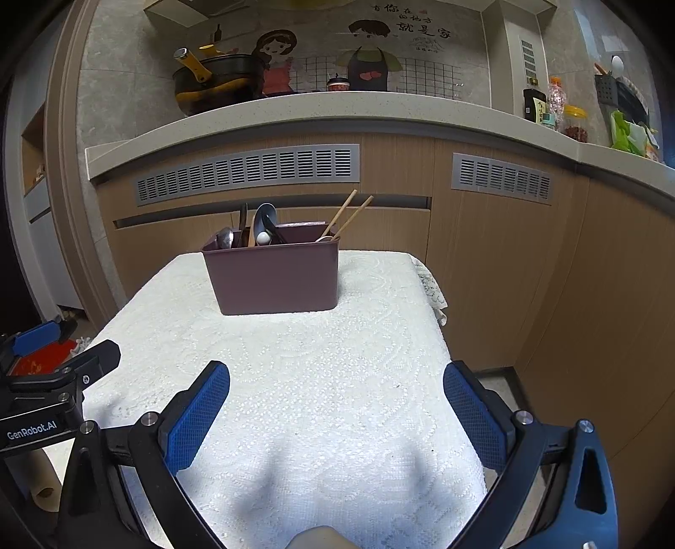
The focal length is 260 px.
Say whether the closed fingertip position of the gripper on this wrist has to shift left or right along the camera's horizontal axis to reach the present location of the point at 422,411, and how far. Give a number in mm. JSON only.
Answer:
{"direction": "right", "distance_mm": 85}

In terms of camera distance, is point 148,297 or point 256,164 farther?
point 256,164

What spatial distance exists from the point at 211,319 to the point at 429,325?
316 mm

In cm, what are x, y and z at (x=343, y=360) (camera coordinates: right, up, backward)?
(0.9, -8.5, -29.1)

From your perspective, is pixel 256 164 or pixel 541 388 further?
pixel 541 388

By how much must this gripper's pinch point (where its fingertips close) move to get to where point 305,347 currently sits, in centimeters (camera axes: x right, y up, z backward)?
(-3.8, -3.8, -18.1)

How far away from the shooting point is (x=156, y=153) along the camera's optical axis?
46.7 cm

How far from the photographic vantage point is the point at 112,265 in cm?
62.6

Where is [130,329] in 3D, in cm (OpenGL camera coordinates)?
(-33.9, -7.1, -32.5)

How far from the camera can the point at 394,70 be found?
76.2 cm

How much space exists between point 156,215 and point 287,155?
1.307 ft

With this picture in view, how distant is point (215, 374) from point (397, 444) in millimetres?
179

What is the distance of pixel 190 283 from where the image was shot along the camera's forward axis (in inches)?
17.80

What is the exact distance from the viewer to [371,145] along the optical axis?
1.496 ft

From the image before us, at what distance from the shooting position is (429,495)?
0.488 ft

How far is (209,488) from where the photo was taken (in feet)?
0.493

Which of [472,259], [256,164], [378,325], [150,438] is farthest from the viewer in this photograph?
[472,259]

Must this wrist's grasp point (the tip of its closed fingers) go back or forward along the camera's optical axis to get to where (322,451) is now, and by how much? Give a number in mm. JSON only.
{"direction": "forward", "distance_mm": 65}

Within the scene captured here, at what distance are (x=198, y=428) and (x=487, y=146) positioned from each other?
2.025 feet

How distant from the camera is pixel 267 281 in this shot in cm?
34.3

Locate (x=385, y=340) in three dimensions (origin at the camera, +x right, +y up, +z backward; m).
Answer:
(0.062, -0.068, -0.317)

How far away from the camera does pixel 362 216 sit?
0.533 meters

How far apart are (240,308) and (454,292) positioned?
501mm

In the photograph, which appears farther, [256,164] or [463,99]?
[463,99]

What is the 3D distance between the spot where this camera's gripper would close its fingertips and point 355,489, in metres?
0.131

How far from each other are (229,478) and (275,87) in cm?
120.3

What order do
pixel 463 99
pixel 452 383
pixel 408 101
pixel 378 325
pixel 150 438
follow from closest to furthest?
pixel 150 438 → pixel 452 383 → pixel 378 325 → pixel 408 101 → pixel 463 99
